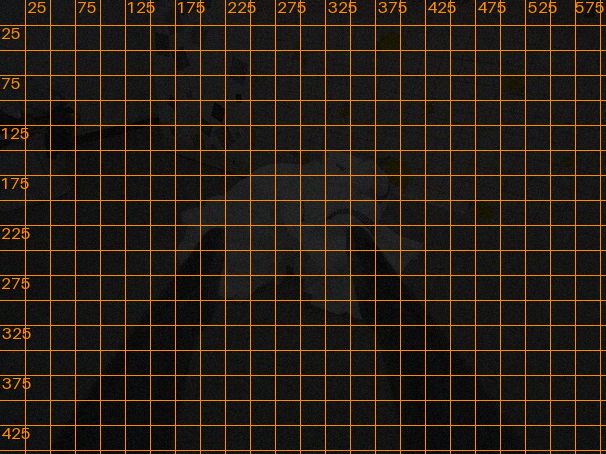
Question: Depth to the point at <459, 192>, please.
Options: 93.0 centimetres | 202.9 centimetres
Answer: 93.0 centimetres

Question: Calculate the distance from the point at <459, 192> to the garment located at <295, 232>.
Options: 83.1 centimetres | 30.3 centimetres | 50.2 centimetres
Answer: 83.1 centimetres

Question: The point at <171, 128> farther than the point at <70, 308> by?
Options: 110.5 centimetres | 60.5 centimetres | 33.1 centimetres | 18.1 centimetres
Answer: 110.5 centimetres

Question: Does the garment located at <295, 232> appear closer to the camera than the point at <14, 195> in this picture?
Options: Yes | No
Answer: Yes

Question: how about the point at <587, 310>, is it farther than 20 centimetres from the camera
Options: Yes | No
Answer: Yes

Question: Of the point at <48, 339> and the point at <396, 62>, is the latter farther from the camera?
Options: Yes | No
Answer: Yes

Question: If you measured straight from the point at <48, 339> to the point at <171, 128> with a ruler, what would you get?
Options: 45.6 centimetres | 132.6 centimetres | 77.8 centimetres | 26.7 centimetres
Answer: 132.6 centimetres

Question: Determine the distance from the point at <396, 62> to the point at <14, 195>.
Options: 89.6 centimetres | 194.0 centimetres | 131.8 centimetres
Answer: 131.8 centimetres

